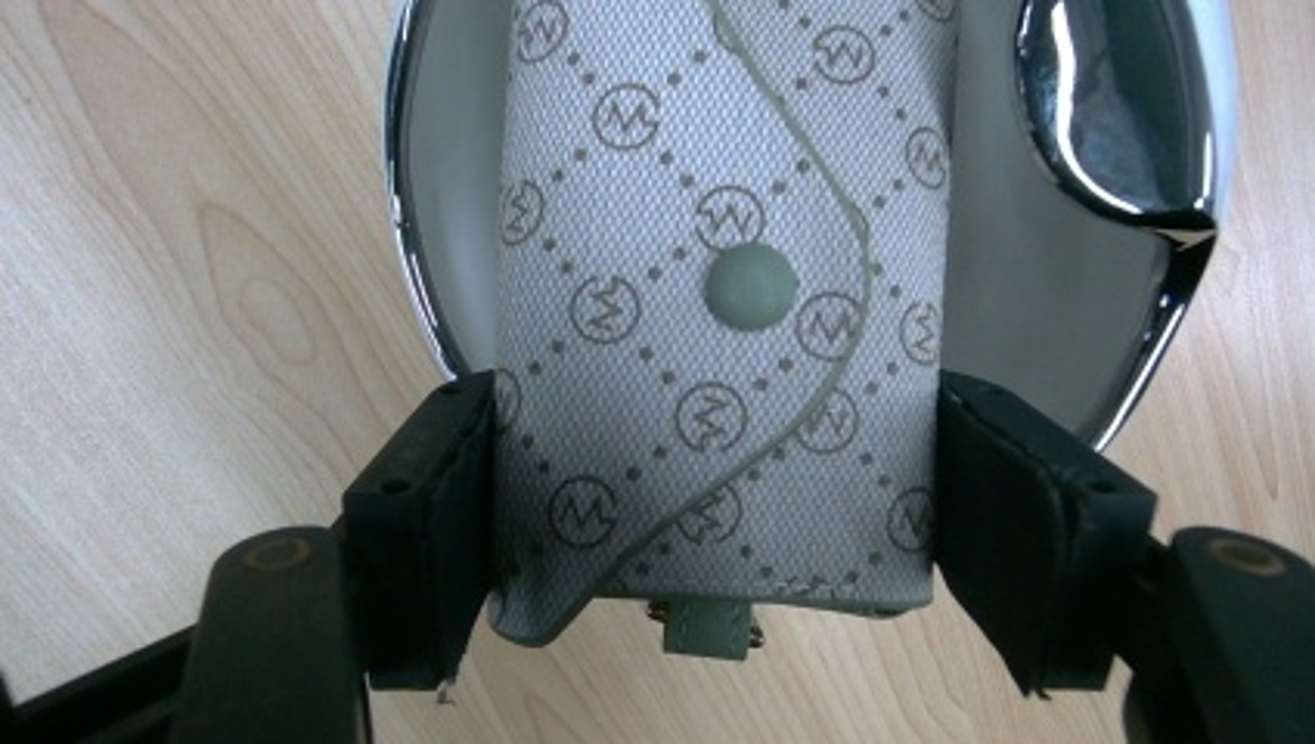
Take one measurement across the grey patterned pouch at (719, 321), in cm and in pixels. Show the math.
Actual span ≈ 5.3 cm
Opposite edges: (499, 315), (936, 327)
Span in the image = √((936 - 499)² + (327 - 315)²) = 437 px
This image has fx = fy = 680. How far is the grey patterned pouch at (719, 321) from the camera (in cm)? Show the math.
Distance = focal length × actual span / span in the image = 680 × 5.3 / 437 = 8.2 cm
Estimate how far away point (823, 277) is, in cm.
7.9
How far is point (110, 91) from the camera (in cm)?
15.4
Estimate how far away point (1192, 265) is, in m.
0.093
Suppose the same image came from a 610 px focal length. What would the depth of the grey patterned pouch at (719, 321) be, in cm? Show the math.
Distance = focal length × actual span / span in the image = 610 × 5.3 / 437 = 7.4 cm
